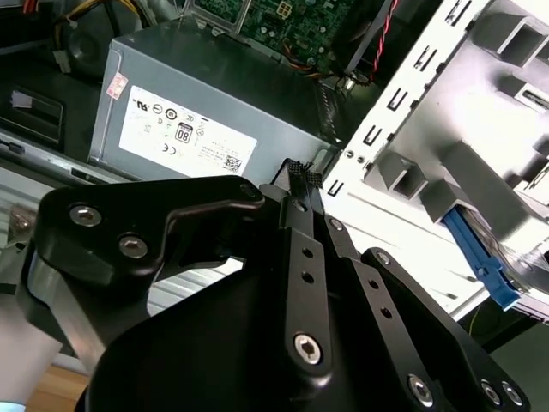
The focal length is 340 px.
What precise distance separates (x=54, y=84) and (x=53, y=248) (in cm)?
30.9

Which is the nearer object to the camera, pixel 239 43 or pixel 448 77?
pixel 239 43

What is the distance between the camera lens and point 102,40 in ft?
1.040

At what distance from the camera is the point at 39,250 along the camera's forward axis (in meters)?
0.069

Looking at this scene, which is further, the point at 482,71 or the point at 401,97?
the point at 482,71

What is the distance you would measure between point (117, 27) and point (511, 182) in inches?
17.07

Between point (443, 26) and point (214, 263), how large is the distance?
14.4 centimetres

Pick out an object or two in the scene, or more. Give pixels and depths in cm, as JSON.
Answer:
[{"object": "grey stand", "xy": [487, 189], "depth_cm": 29.2}, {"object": "disk", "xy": [480, 258], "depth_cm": 30.0}]

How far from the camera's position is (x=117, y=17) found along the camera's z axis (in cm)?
30.6

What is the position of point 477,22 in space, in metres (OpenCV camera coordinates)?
(0.181, -0.161, 0.297)

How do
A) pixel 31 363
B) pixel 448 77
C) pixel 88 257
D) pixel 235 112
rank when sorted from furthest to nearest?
pixel 31 363 → pixel 448 77 → pixel 235 112 → pixel 88 257

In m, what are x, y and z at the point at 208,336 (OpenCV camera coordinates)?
(-0.012, 0.026, 0.066)

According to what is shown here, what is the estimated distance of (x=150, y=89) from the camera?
19.1cm

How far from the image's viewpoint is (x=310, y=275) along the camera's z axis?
85 millimetres

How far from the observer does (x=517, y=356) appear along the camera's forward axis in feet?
5.360

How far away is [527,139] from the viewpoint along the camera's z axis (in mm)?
347

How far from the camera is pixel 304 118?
0.217 metres

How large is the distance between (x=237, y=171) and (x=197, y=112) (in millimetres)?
43
